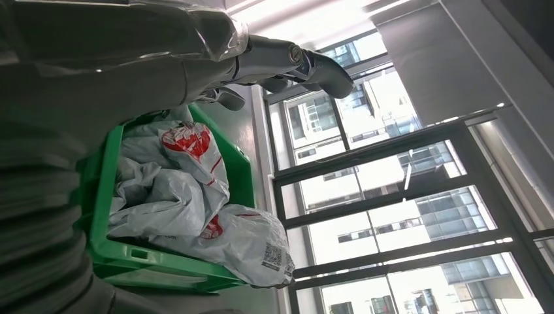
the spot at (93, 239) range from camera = 268mm.
